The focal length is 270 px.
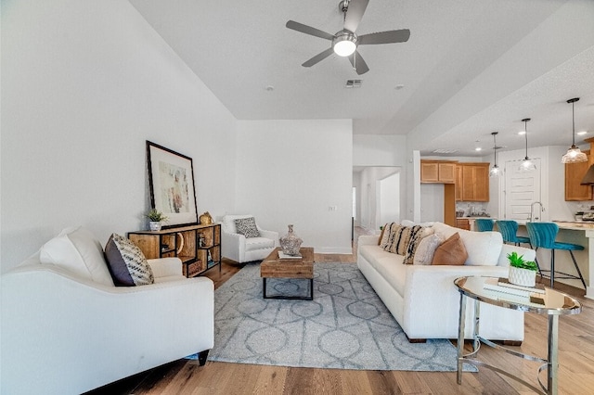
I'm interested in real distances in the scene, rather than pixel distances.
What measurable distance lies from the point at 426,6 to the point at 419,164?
4.68 m

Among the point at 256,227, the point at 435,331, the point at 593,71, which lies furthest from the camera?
the point at 256,227

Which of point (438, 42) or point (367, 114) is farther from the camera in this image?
point (367, 114)

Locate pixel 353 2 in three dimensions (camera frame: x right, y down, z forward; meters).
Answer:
(0.44, -1.53, 2.12)

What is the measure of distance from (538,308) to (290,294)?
2.43 m

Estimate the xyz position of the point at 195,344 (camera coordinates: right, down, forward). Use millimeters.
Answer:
(-671, 971, 1783)

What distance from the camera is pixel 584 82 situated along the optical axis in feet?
9.56

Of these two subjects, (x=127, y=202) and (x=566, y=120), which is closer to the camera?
(x=127, y=202)

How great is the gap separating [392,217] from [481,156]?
3718mm

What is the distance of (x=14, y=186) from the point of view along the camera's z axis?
5.59ft

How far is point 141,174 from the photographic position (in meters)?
2.99

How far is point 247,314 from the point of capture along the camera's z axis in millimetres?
2729

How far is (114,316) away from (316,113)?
5.13 metres

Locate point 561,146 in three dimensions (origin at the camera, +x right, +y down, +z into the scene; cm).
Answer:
(613, -119, 625)

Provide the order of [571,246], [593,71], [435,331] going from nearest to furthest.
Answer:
[435,331] → [593,71] → [571,246]

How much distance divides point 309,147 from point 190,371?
5.01 metres

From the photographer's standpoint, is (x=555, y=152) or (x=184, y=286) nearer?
(x=184, y=286)

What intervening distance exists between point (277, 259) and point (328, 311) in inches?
35.0

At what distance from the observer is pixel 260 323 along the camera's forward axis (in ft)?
8.36

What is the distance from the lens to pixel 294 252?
349 cm

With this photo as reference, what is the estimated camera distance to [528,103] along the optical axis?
352 centimetres

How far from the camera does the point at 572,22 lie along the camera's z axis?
2408 millimetres

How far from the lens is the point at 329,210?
6121 mm
